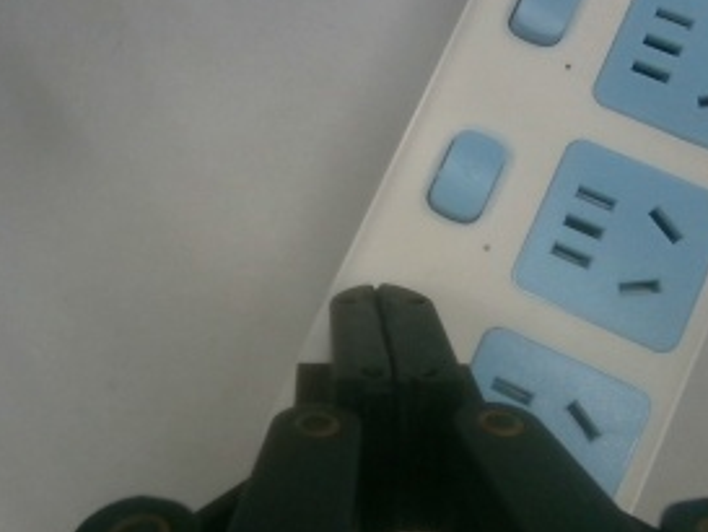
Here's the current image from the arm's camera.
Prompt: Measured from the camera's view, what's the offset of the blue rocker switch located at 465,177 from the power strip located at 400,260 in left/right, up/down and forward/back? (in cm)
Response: 1.3 cm to the right, 1.7 cm up, 0.1 cm back

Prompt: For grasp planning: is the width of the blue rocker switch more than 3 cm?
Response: No

